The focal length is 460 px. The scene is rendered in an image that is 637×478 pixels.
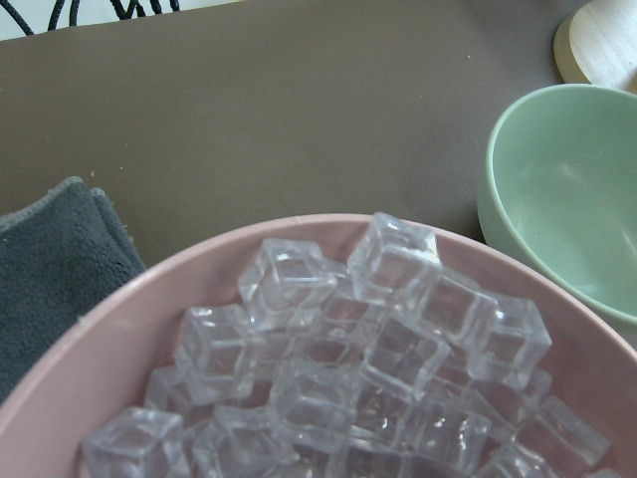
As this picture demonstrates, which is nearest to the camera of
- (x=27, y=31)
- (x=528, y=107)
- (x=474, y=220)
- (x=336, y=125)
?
(x=528, y=107)

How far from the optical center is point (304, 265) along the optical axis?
148 millimetres

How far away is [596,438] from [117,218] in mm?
229

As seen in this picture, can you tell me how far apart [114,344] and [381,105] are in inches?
8.99

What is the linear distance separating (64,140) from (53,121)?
0.054ft

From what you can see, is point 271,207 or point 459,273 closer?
point 459,273

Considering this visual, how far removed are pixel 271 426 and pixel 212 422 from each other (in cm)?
2.0

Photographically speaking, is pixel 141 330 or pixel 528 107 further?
pixel 528 107

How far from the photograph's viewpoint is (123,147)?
268 mm

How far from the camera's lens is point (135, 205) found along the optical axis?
0.825 feet

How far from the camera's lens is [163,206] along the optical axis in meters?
0.253

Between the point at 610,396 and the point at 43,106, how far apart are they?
317 mm

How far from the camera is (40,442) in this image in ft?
0.405

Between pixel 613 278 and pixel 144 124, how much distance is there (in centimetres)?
27.8

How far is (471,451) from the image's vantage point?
15.5 cm

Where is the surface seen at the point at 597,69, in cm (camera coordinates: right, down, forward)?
(19.5, -11.8, 32.2)

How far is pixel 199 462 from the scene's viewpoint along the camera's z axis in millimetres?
153

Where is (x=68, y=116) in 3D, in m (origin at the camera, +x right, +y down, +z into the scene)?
(-0.150, -0.073, 0.274)

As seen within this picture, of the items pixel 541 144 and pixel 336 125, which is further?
pixel 336 125

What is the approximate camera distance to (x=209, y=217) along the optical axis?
9.94 inches

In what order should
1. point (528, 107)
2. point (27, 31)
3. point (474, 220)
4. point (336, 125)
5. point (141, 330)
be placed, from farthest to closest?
point (27, 31) > point (336, 125) > point (474, 220) > point (528, 107) > point (141, 330)

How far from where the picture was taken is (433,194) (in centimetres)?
27.2

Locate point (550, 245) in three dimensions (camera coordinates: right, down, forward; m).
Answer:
(0.126, 0.004, 0.251)
